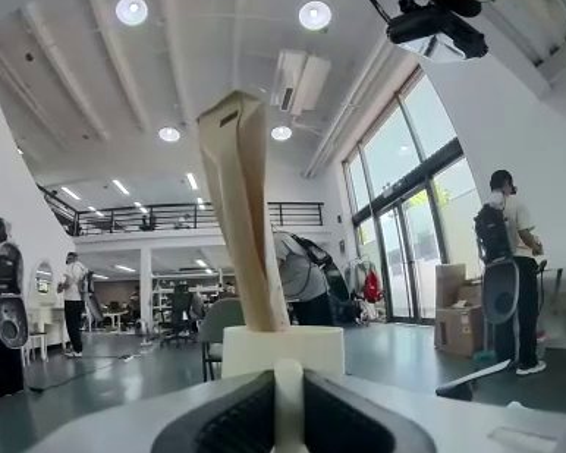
If you measured straight from the spot at (191, 254) to the spot at (464, 179) with a ruler, what would you get?
A. 11.2ft
B. 2.8ft
C. 22.6ft
D. 5.6ft
C

Give me the depth of the spot at (123, 90).
A. 4.5ft
B. 16.2ft
C. 8.6ft
D. 30.7ft
B

What is the direct line distance between the spot at (274, 160) and the spot at (421, 337)?
A. 40.7ft
B. 78.3ft
C. 21.1ft
D. 11.0ft
C

Give me the depth of the spot at (377, 345).
A. 15.6ft
B. 8.6ft
B

How far back from the lens is the spot at (477, 217)?
A. 4.6ft
B. 3.0ft
C. 11.2ft
D. 7.2ft
A

